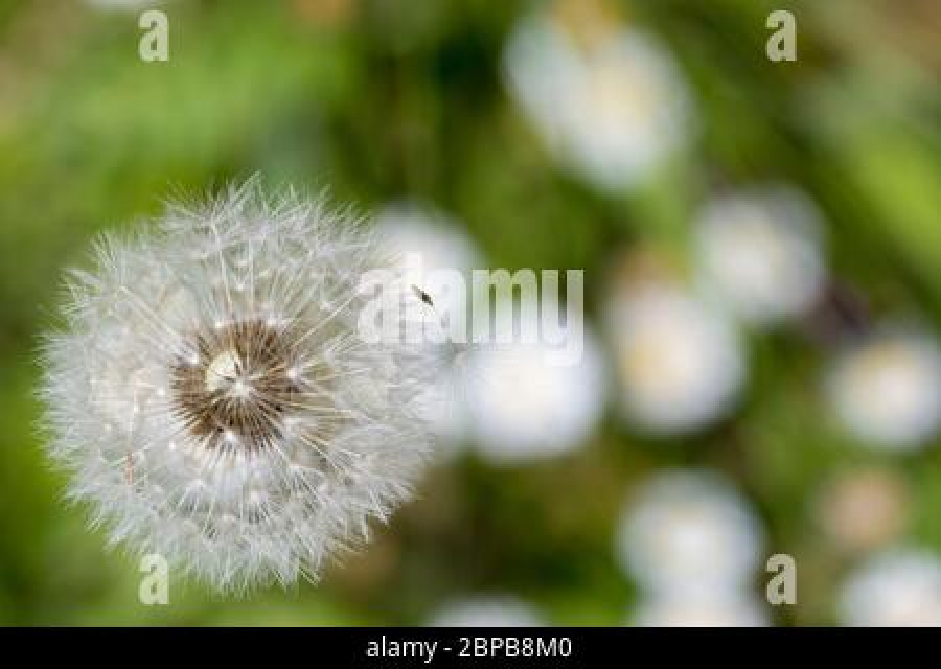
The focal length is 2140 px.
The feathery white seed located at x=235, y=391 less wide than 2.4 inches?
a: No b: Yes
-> b
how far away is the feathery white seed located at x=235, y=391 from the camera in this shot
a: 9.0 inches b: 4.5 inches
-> a
